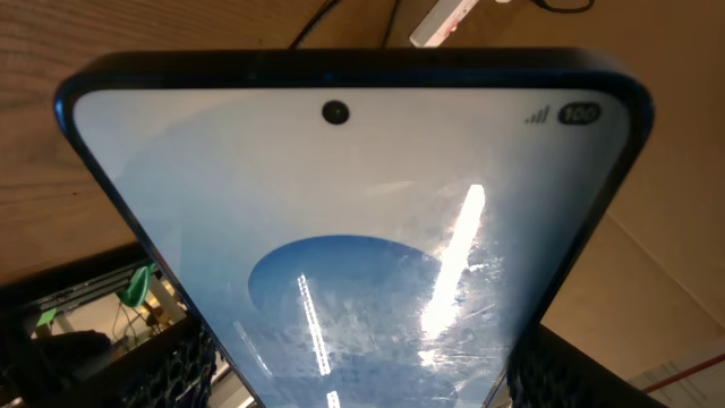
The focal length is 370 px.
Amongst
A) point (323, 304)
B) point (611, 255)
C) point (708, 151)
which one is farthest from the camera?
point (611, 255)

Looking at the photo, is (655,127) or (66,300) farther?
(655,127)

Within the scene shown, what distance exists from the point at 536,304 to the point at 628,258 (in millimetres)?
877

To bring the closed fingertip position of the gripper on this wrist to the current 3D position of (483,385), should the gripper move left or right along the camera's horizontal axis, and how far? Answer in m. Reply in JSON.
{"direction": "right", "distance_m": 0.031}

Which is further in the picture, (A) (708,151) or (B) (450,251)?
(A) (708,151)

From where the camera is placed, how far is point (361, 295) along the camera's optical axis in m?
0.07

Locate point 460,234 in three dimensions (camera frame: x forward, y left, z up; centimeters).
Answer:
(6.1, -1.6, -0.5)

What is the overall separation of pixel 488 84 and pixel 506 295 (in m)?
0.04

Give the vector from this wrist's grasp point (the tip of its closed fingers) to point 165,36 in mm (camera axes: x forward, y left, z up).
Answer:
(124, 119, 134)

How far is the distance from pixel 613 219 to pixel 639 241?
6.7 cm

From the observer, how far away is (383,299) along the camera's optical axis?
0.238ft

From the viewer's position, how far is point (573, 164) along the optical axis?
52 millimetres

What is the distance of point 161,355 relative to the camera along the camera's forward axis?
0.07 meters

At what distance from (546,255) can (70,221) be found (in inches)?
13.80

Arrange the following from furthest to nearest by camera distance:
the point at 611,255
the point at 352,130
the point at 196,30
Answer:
1. the point at 611,255
2. the point at 196,30
3. the point at 352,130

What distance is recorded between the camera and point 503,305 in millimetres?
72

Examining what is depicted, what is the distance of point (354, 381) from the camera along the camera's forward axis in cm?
9.4

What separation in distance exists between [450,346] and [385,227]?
0.126ft

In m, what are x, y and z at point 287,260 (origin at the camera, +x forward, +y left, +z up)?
(0.068, 0.014, -0.010)

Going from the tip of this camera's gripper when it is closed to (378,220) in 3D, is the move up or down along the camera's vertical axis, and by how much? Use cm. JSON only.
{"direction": "up", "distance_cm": 3.1}

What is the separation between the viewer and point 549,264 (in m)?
0.06

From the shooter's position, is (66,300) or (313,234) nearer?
(313,234)

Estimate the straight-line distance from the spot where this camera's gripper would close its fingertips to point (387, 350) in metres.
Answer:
0.01

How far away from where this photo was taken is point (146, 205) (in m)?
0.06

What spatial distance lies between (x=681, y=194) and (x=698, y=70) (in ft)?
0.75

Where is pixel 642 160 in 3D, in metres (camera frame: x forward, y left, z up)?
(0.728, -0.554, 0.087)

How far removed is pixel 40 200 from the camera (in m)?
0.25
